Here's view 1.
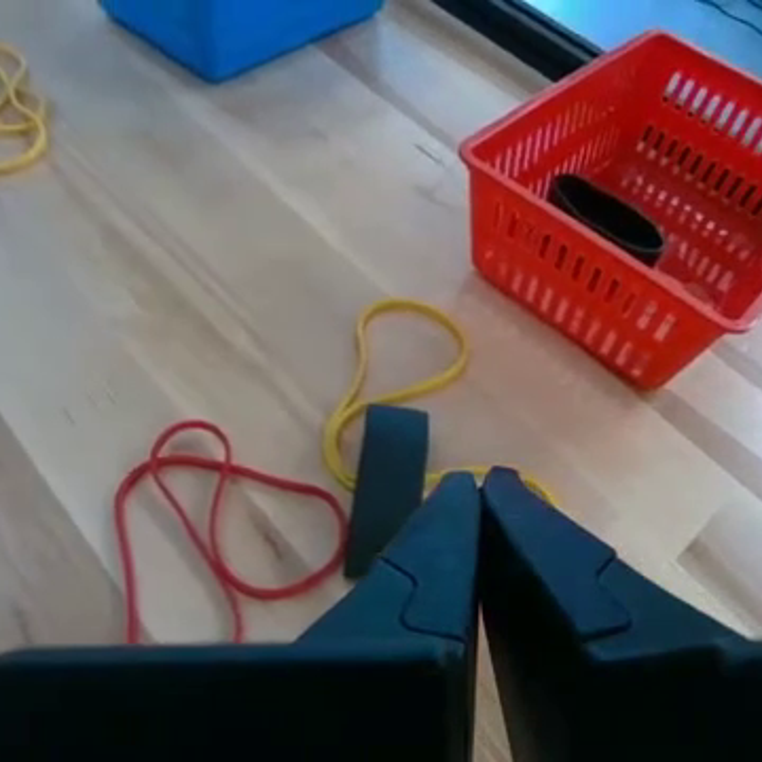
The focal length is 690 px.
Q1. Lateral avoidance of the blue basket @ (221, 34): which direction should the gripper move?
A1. right

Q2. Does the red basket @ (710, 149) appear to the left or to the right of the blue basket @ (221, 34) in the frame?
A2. right

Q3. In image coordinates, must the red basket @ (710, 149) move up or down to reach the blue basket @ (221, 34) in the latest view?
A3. up

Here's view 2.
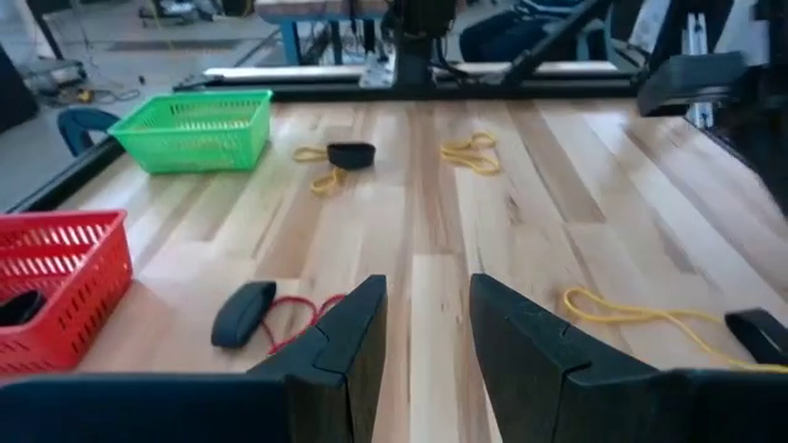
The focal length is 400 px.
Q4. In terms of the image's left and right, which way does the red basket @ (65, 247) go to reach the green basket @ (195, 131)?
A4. right

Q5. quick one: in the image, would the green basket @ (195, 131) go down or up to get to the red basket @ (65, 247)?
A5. down

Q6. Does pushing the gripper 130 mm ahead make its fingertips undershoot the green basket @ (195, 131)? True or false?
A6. true

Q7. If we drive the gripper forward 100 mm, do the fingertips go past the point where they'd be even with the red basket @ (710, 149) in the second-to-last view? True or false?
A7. false

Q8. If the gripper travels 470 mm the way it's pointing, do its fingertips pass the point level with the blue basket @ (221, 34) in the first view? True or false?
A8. true

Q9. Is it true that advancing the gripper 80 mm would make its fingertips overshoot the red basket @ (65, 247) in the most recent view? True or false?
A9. false

